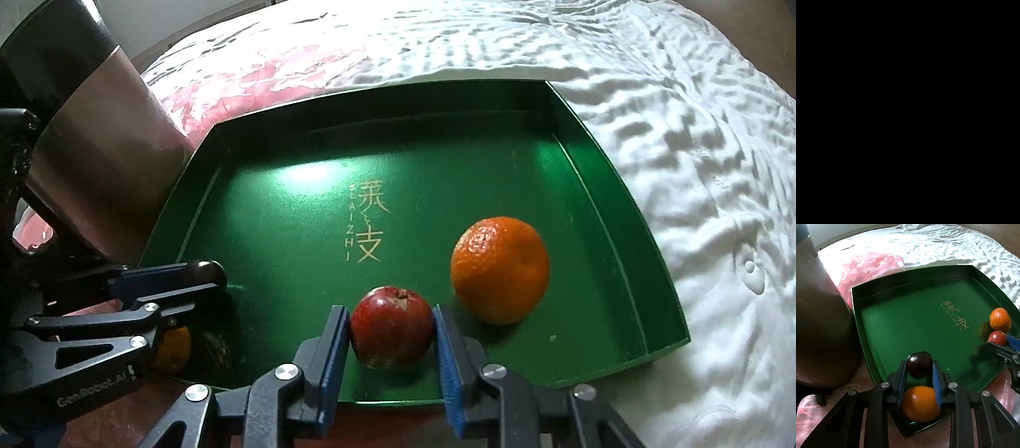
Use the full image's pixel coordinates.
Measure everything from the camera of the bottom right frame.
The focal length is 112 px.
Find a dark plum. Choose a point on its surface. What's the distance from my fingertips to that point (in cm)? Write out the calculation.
Where the fingertips would meet: pixel (917, 364), depth ≈ 13.1 cm
Dark plum: pixel (919, 364), depth ≈ 11.1 cm
Ahead = object depth − fingertip depth = 11.1 − 13.1 = -2.0 cm
Right of the fingertips ≈ 0.1 cm
Down from the fingertips ≈ -0.5 cm
Total distance = √(ahead² + right² + down²) = √((-2.0)² + 0.1² + (-0.5)²) = 2.1 cm
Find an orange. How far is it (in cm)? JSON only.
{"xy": [921, 403], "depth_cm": 8.3}
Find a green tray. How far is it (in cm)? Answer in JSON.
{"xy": [917, 289], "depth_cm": 20.1}
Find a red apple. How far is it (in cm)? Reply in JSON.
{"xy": [997, 337], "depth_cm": 12.3}
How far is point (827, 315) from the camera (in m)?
0.071
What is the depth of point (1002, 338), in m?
0.122
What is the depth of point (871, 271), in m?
0.207
